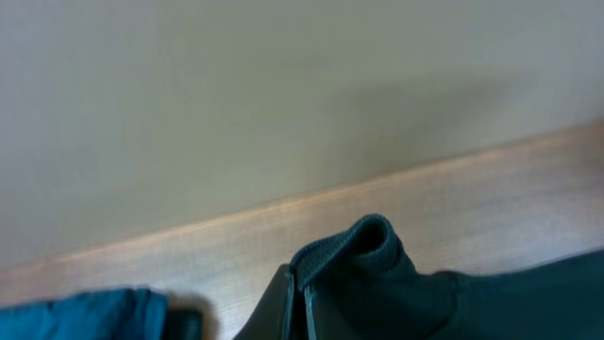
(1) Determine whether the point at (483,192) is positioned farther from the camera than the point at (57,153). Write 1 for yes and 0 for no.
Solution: 1
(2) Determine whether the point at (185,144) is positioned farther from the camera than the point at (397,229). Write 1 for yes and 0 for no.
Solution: 0
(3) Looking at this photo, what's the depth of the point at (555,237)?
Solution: Approximately 436 mm
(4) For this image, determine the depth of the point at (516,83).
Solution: Approximately 411 mm
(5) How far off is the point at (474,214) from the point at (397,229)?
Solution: Approximately 121 mm
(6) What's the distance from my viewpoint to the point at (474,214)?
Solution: Approximately 469 mm
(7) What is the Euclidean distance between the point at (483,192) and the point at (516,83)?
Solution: Approximately 171 mm
